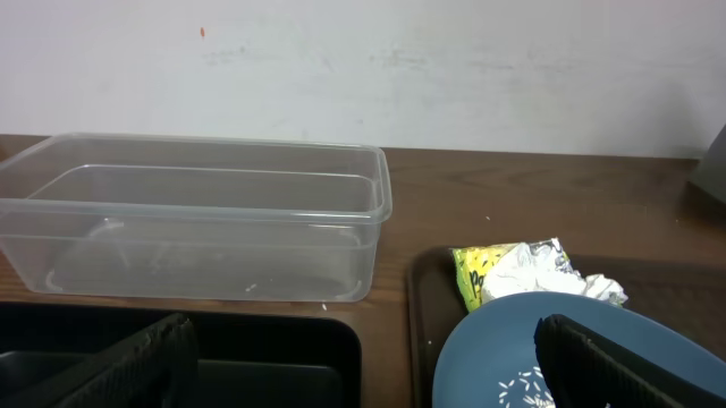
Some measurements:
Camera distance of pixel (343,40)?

53.6 cm

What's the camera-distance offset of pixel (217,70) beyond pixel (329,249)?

26.5 cm

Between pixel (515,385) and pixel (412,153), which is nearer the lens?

Pixel (515,385)

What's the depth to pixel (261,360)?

26.6 cm

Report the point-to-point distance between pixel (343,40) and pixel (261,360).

44.7 cm

